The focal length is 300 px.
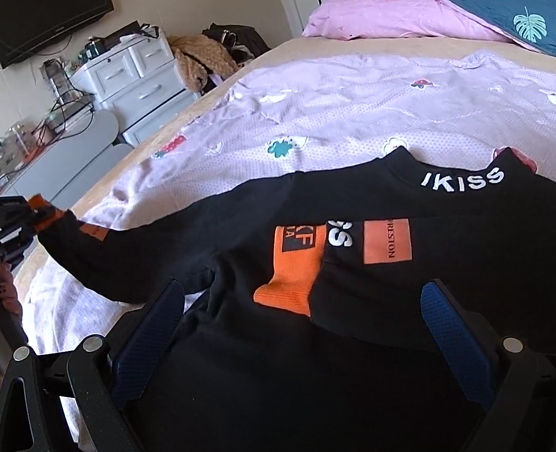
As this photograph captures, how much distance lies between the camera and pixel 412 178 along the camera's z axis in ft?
0.93

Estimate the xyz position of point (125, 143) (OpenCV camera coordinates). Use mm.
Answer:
(-769, -390, 1287)

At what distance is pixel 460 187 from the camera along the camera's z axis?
0.830ft

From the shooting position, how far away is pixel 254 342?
213mm

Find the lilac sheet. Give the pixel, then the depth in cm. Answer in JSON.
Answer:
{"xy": [353, 111], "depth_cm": 43.6}

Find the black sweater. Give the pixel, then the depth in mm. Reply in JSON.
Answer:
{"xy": [473, 269], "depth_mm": 189}

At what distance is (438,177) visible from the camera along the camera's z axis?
0.27m

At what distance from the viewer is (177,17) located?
168.4cm

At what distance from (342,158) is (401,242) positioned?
0.16 meters

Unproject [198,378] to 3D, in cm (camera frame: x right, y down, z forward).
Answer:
(-6.2, 11.8, 20.0)

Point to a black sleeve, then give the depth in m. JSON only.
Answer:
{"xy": [123, 255], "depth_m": 0.323}

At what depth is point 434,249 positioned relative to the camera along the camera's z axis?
0.710 feet

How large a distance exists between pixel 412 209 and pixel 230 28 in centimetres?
226.9

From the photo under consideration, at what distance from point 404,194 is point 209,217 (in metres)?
0.22

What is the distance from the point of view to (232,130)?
0.52 meters

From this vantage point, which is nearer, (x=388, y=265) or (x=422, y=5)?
(x=388, y=265)

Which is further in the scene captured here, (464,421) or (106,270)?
(106,270)

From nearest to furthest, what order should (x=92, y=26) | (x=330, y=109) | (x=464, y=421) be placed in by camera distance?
1. (x=464, y=421)
2. (x=330, y=109)
3. (x=92, y=26)

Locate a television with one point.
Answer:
(49, 8)

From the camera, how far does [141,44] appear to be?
48.70 inches

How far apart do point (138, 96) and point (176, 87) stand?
263 millimetres
